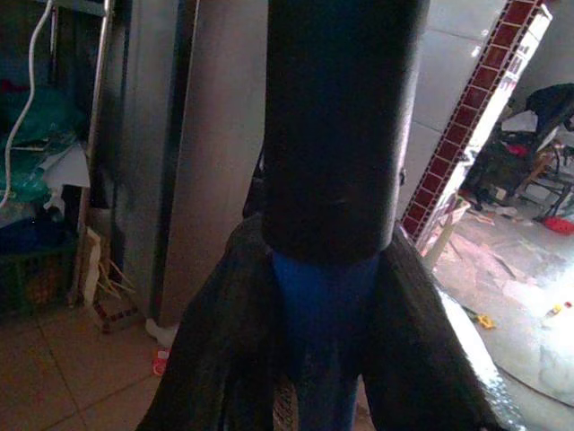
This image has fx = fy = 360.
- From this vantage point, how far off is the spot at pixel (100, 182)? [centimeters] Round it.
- 102 centimeters
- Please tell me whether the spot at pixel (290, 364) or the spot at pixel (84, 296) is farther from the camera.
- the spot at pixel (84, 296)
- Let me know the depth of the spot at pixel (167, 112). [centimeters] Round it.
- 75 centimeters
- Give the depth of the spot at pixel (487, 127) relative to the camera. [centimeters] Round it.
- 105 centimeters
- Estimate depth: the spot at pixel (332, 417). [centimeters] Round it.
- 8 centimeters
